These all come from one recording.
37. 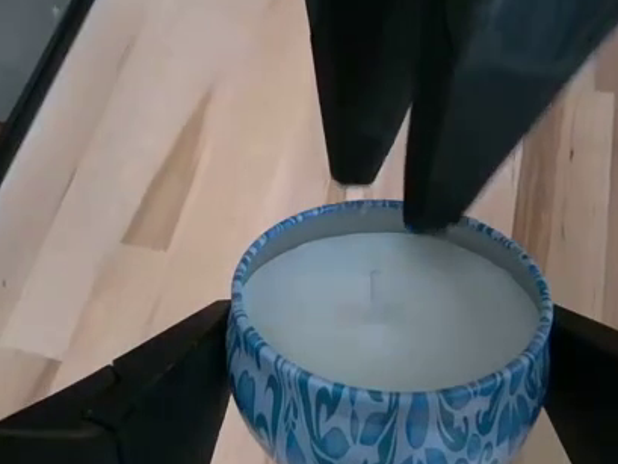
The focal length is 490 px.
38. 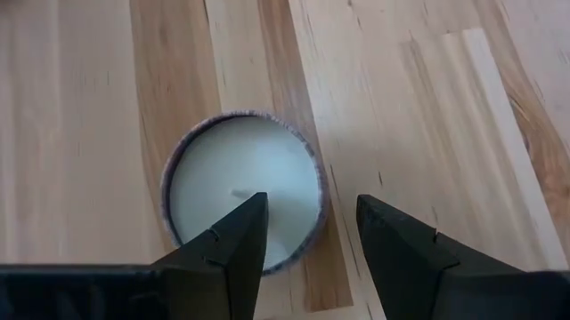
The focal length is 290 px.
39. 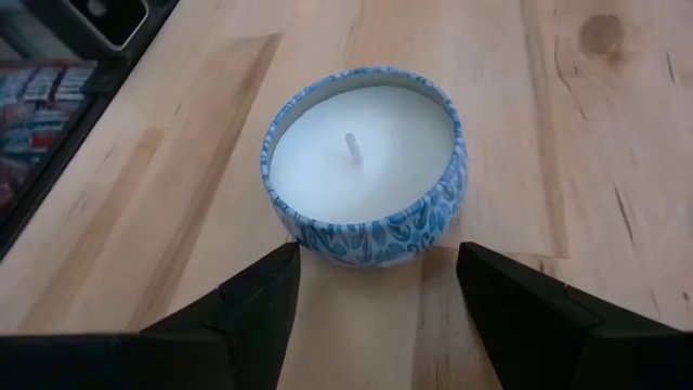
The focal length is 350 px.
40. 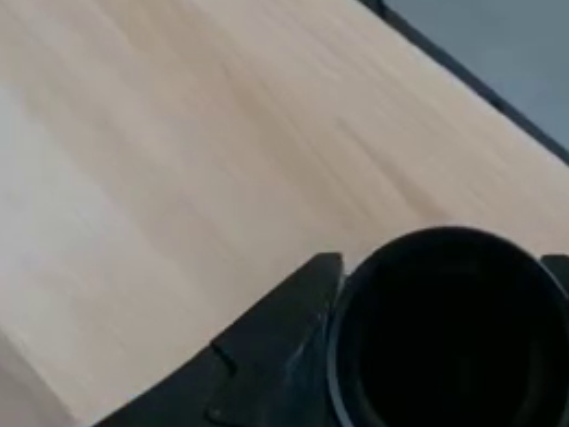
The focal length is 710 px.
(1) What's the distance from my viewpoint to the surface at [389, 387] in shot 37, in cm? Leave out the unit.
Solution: 8.8
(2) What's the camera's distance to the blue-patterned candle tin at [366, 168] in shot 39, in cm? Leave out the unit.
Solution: 10.5
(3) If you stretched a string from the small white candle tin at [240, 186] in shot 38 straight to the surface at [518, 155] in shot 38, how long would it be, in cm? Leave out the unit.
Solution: 12.2
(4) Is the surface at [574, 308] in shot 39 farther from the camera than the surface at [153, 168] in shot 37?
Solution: no
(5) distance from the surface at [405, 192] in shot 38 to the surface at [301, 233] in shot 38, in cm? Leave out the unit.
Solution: 5.6
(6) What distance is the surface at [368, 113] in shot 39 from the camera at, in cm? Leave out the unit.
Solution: 11.4
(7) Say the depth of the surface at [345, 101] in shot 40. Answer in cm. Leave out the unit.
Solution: 29.2
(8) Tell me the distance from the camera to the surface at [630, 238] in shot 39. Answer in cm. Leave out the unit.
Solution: 10.7
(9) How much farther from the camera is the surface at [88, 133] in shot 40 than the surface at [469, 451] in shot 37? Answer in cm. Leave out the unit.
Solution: 22.6
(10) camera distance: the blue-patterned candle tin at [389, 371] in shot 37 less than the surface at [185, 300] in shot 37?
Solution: yes
